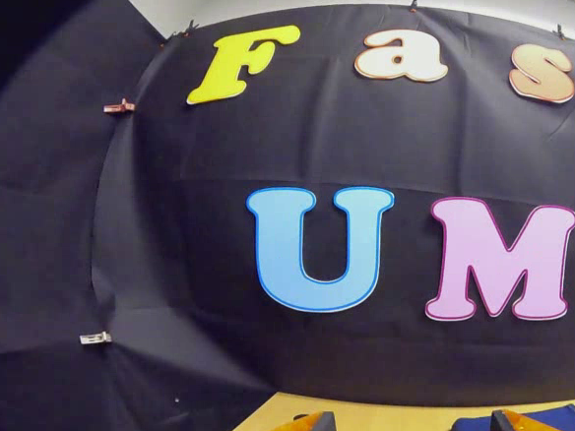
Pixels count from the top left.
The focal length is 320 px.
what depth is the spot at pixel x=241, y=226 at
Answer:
About 72.6 centimeters from the camera.
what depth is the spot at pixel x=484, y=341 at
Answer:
About 52.4 centimeters from the camera.
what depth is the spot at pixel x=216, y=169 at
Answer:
About 77.0 centimeters from the camera.
